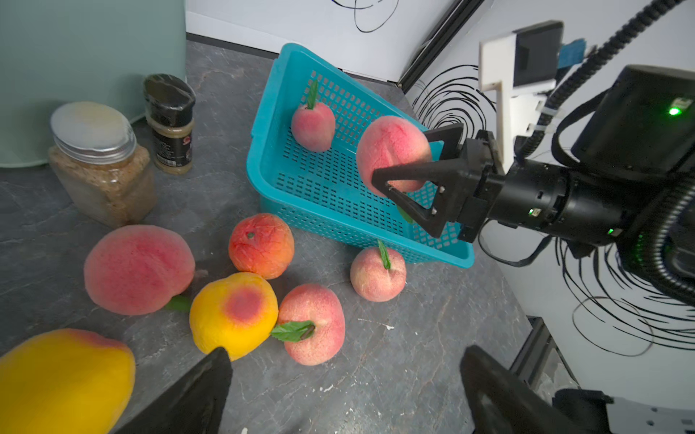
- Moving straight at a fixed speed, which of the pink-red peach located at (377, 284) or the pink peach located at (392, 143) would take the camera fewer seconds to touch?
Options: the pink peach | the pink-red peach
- the pink peach
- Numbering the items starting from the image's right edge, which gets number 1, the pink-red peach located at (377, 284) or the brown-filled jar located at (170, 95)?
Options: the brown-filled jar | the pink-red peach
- the pink-red peach
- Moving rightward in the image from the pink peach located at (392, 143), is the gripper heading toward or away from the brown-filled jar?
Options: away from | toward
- away from
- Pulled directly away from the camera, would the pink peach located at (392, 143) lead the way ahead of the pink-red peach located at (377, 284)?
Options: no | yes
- no
